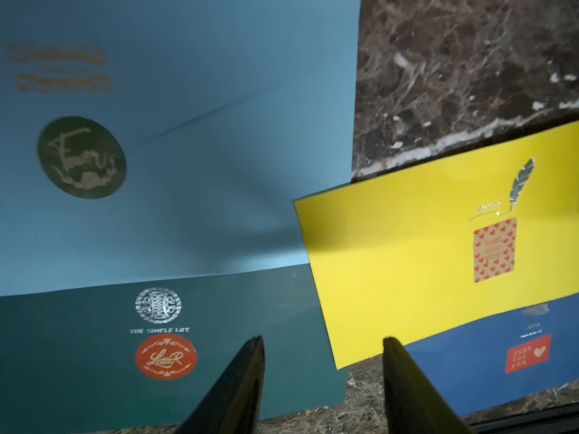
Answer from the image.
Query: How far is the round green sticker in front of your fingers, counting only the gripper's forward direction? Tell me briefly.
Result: The round green sticker is 3.3 centimetres ahead.
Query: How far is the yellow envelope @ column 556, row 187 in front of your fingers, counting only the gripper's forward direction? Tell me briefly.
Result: The yellow envelope is 6.8 centimetres ahead.
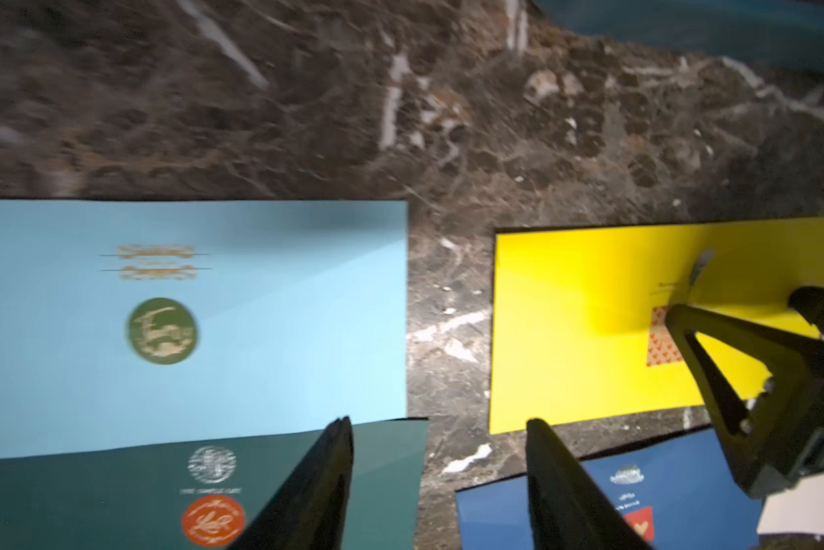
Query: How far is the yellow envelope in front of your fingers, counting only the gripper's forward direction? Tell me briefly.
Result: The yellow envelope is 8.8 centimetres ahead.
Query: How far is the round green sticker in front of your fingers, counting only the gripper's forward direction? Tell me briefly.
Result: The round green sticker is 5.8 centimetres ahead.
